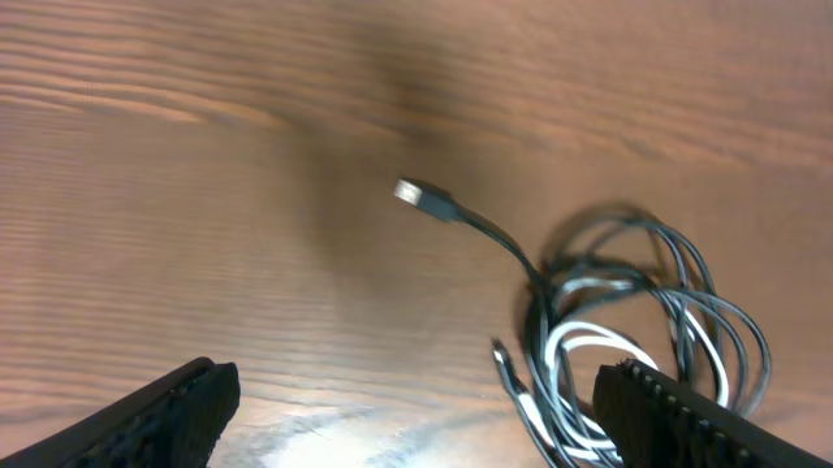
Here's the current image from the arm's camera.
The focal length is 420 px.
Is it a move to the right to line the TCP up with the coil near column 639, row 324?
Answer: Yes.
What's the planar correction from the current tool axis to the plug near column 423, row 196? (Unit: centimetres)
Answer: It's 0.3 cm right and 3.0 cm down.
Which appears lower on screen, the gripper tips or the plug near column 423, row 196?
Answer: The gripper tips are lower in the image.
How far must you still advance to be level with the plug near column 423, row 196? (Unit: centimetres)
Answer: About 19.6 cm, forward only.
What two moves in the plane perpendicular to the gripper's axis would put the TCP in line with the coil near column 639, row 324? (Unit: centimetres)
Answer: Go 15.5 cm right and 11.5 cm down.
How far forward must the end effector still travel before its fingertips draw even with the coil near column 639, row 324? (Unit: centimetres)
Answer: I'd say 16.7 cm.
